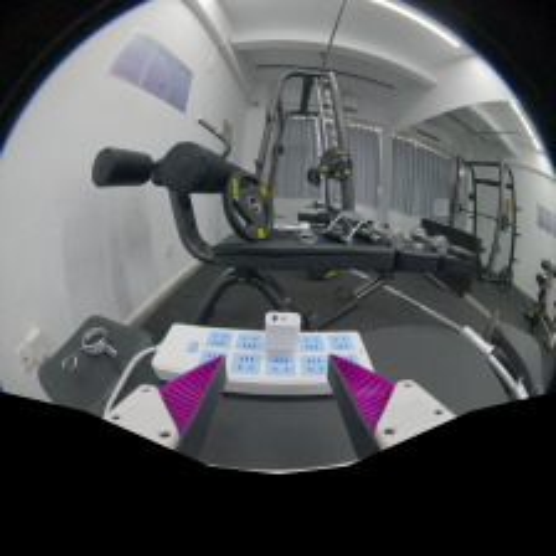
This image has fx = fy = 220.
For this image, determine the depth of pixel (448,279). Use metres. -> 2.036 metres.
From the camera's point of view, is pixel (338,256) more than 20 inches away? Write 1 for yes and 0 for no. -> 1
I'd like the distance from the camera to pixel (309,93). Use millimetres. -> 1929 millimetres.
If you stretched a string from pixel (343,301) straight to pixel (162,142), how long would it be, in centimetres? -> 148.2 centimetres.
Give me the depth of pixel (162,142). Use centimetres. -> 109.1 centimetres.
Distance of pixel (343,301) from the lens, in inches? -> 36.3 inches.
